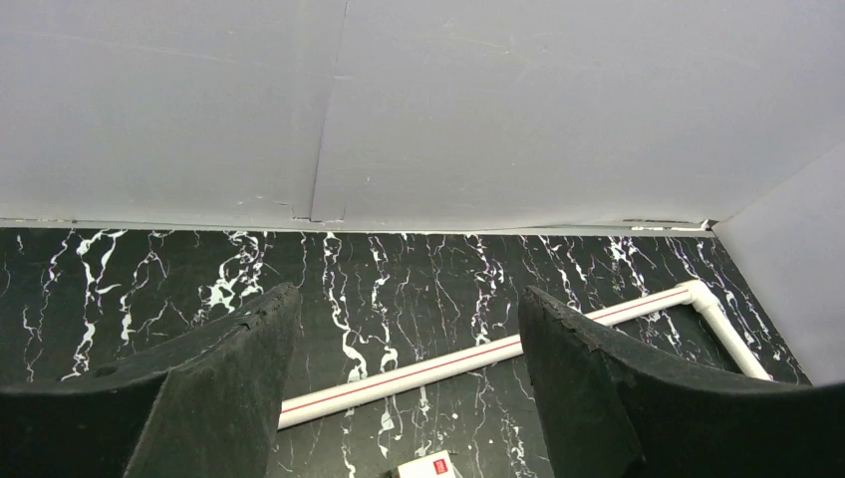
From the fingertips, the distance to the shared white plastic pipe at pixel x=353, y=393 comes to 34.4 centimetres.
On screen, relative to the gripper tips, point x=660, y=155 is higher.
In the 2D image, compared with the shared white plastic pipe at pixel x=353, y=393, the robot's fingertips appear higher.
